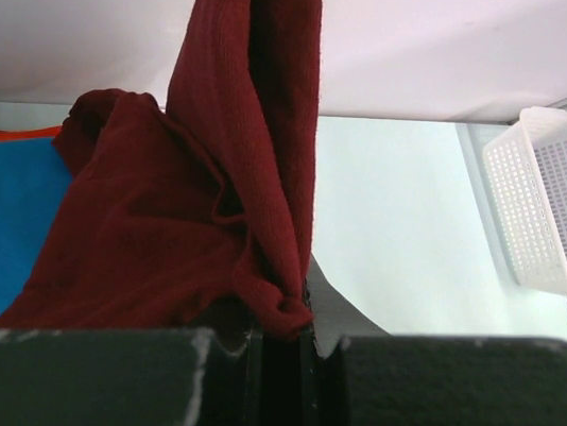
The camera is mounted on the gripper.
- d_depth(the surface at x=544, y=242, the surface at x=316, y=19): 597 millimeters.
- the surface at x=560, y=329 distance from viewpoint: 824 millimeters.
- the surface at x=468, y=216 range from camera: 722 millimeters.
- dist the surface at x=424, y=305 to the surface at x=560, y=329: 428 millimeters.
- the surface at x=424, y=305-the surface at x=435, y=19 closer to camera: The surface at x=435, y=19.
